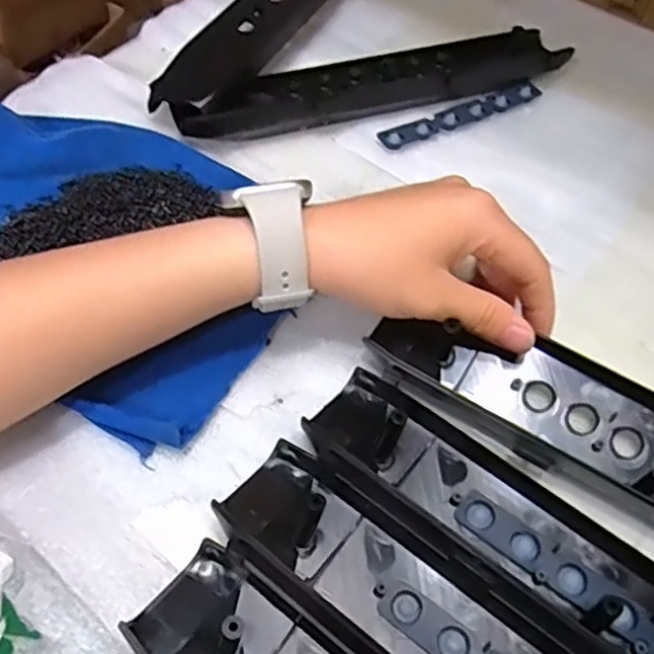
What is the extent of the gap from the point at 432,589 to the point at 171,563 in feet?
0.355

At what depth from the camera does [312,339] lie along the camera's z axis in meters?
0.342

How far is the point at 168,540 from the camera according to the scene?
0.280 m

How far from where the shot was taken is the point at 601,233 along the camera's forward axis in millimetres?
385

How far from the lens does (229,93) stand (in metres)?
0.407

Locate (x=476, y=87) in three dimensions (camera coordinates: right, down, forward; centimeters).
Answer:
(10.2, -16.4, 45.5)

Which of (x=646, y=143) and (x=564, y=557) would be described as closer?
(x=564, y=557)

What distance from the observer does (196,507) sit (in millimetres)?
291

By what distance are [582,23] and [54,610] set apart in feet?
1.699

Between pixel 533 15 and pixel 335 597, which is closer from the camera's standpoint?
pixel 335 597

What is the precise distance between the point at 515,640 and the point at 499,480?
0.067 metres

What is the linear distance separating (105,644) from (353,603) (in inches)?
3.91

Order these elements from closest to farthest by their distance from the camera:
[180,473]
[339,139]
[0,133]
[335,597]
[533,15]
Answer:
[335,597] → [180,473] → [0,133] → [339,139] → [533,15]

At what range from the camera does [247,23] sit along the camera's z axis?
1.477 feet

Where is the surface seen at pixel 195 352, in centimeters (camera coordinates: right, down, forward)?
(-6.5, 1.3, 32.9)

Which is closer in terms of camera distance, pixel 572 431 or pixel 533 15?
pixel 572 431

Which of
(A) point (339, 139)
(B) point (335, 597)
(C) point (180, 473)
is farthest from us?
(A) point (339, 139)

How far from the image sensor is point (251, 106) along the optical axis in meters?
0.417

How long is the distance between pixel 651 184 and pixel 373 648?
0.329 meters

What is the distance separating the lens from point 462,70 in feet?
1.509

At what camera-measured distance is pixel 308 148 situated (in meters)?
0.424

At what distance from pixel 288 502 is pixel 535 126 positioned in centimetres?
30.1

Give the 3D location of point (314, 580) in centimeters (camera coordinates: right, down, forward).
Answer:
(-0.5, 10.3, 26.8)
